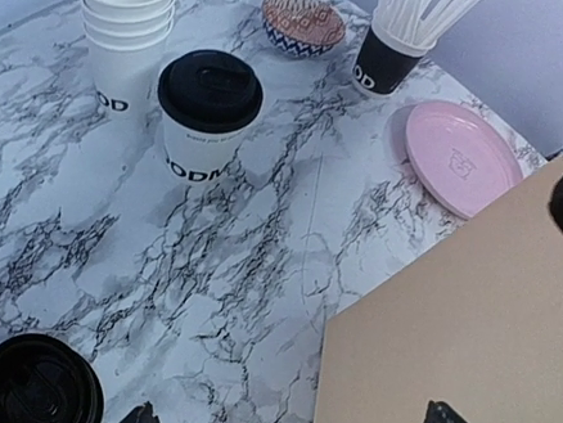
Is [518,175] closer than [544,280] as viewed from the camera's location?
No

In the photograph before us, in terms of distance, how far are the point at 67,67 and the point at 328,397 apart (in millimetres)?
454

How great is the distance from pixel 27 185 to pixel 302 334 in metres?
0.30

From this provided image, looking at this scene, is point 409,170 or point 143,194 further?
point 409,170

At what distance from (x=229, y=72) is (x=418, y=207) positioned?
0.28 meters

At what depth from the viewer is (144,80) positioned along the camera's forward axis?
1.314ft

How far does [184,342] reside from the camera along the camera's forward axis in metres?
0.35

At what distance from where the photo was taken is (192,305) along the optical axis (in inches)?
14.53

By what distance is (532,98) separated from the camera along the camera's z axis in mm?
673

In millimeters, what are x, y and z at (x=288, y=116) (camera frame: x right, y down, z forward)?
(8, -114, 512)

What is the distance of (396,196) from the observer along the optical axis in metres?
0.50

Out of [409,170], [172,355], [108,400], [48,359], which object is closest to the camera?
[48,359]

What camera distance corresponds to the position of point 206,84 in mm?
337

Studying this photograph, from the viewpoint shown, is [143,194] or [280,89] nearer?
[143,194]

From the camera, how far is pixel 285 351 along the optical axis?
37.2 centimetres

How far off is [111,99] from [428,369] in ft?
1.25

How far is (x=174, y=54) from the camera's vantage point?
51.3 centimetres

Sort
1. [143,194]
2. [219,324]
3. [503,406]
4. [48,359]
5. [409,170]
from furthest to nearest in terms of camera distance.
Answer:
[409,170] > [143,194] > [219,324] > [48,359] > [503,406]

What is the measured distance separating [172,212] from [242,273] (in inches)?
3.47

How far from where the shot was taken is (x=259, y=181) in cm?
45.3

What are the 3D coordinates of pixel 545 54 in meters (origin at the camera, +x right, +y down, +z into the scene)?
(0.449, -0.265, 0.611)

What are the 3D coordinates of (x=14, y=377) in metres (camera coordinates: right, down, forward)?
(-0.198, 0.123, 0.265)

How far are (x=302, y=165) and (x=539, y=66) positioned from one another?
48.9 cm
